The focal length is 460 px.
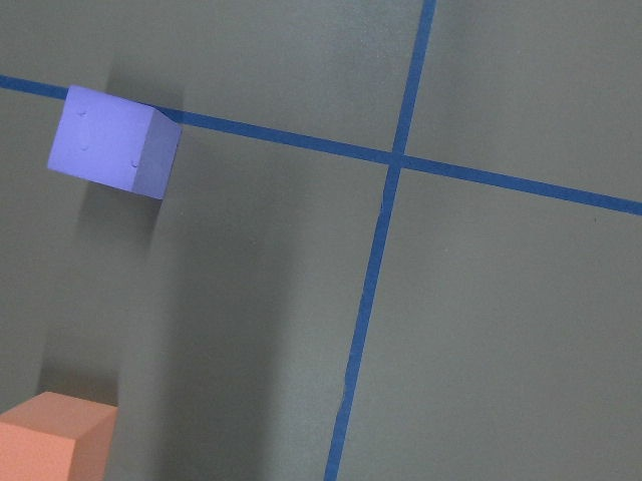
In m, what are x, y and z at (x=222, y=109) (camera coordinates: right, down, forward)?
(-0.080, -0.104, 0.373)

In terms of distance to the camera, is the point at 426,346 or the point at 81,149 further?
the point at 426,346

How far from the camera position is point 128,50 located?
1.230 feet

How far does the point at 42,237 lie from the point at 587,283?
439mm

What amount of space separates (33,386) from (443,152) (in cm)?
38.0

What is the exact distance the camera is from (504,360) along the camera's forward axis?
36.7 cm

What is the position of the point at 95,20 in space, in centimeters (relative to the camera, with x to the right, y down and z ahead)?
(-18.4, -17.8, 37.6)

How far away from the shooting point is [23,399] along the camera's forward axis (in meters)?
0.372

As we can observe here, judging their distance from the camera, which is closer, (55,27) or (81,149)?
(81,149)

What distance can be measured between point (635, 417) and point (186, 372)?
1.180ft

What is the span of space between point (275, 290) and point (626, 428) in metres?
0.300

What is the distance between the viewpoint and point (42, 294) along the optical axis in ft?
1.224

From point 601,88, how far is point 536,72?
0.176 feet

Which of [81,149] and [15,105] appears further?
[15,105]

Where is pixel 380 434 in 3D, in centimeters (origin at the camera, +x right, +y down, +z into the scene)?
(4.7, 15.6, 36.8)

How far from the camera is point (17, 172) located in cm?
37.5

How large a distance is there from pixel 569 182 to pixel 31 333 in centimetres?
44.8

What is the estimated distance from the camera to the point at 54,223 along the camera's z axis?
0.374 m

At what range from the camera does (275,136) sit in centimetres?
37.2

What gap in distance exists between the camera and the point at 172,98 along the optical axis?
37.4 cm

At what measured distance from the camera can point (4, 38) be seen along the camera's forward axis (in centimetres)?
37.7
